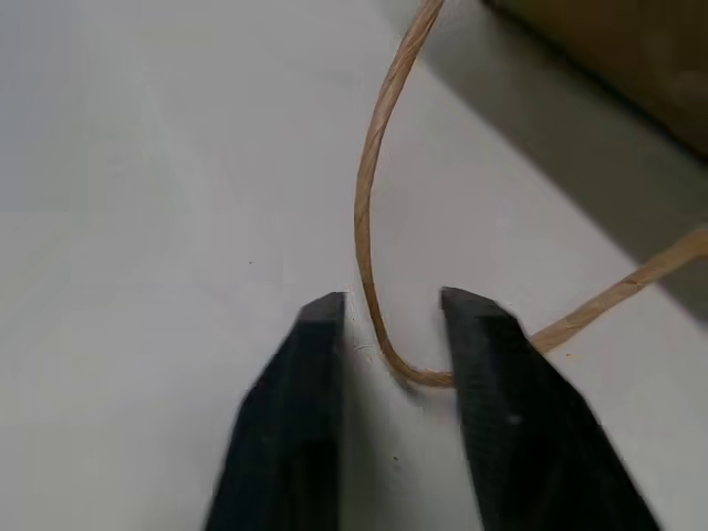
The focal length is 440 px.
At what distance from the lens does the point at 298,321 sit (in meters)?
0.078

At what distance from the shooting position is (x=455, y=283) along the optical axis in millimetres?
108

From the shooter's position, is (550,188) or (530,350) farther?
(550,188)

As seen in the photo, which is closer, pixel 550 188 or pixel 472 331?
pixel 472 331

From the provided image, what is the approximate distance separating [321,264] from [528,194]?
2.65 inches

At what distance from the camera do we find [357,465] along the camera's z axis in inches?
3.47

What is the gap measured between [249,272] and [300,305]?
0.017 metres

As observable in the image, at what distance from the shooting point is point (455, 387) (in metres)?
0.090

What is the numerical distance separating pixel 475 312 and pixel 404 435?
3.1 cm

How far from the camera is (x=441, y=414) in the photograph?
94mm

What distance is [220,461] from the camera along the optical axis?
8.4 cm

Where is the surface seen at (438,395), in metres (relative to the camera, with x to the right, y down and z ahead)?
(0.020, 0.028, 0.096)

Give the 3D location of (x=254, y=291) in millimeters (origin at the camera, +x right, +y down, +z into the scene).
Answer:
(-23, 6, 110)

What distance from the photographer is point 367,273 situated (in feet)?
0.359

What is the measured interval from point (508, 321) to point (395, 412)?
32 mm

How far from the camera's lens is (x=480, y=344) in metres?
0.075

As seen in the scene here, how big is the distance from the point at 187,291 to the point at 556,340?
0.090 m

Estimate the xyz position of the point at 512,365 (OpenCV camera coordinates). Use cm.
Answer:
(2.6, 1.6, 6.9)

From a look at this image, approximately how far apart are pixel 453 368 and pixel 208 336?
0.186 ft

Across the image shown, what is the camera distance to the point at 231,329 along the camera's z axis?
0.344ft
